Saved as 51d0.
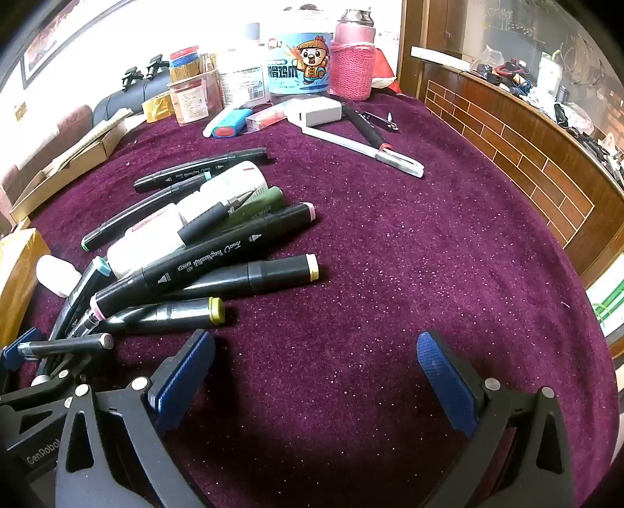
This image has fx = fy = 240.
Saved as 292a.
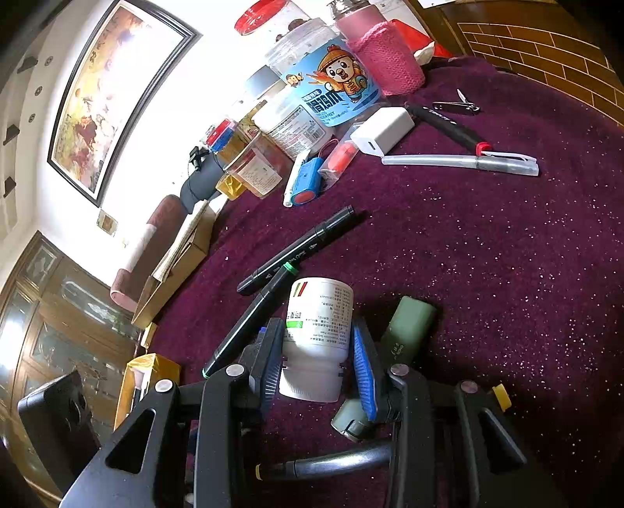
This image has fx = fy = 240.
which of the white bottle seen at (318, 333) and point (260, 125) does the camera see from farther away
point (260, 125)
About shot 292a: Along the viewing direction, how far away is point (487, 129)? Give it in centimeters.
13.6cm
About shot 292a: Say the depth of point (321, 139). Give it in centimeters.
31.1cm
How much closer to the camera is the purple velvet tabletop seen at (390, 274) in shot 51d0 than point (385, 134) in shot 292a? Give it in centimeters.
6.4cm
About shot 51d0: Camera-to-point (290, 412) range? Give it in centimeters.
9.0cm
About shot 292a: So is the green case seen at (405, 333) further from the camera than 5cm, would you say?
yes
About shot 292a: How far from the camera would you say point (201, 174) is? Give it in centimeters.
138.7cm
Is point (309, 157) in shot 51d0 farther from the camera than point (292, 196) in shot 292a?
no
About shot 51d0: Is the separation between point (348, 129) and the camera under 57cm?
yes
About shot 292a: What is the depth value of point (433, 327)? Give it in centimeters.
10.7cm
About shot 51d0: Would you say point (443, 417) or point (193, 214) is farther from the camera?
point (193, 214)
